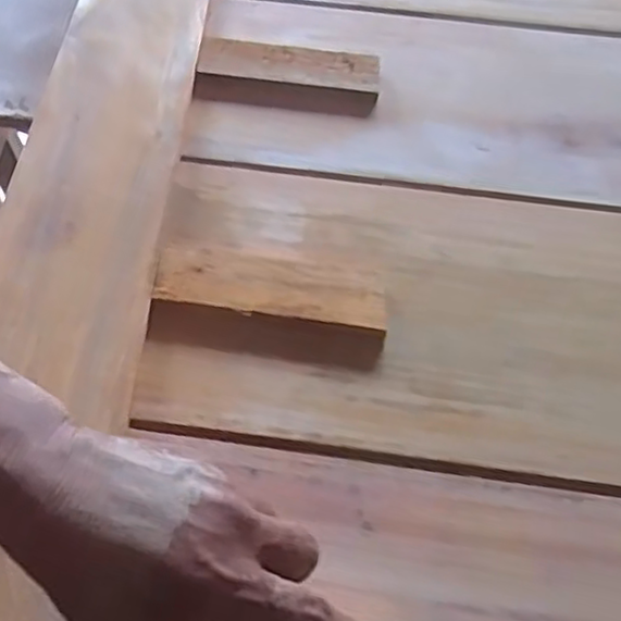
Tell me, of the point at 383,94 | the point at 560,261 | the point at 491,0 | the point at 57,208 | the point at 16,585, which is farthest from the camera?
the point at 491,0

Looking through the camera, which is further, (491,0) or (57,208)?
(491,0)

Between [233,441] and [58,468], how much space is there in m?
0.143

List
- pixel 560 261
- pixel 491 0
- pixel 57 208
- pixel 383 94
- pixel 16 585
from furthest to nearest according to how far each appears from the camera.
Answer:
pixel 491 0
pixel 383 94
pixel 560 261
pixel 57 208
pixel 16 585

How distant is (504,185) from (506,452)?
210 mm

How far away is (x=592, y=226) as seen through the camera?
0.555 m

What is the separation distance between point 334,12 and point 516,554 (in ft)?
1.530

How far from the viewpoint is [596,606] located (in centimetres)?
42.8

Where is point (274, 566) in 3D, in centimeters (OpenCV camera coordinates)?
(-1.8, 11.1, 34.4)

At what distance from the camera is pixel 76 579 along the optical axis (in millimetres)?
313

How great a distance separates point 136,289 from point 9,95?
254 millimetres

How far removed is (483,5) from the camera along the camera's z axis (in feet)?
2.278

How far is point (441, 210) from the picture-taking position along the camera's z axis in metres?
0.546

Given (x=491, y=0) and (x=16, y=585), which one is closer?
(x=16, y=585)

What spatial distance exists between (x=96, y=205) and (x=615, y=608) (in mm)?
379

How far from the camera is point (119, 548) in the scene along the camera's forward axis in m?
0.306

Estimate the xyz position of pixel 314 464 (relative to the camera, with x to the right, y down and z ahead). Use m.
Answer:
(0.000, 0.085, 0.439)

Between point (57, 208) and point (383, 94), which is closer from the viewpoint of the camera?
point (57, 208)

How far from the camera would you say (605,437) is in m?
0.473

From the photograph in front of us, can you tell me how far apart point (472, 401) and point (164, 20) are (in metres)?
0.400

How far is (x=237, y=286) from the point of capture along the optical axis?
47.3 cm

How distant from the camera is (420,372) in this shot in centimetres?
47.7

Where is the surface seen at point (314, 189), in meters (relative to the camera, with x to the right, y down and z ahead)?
(0.002, -0.092, 0.544)
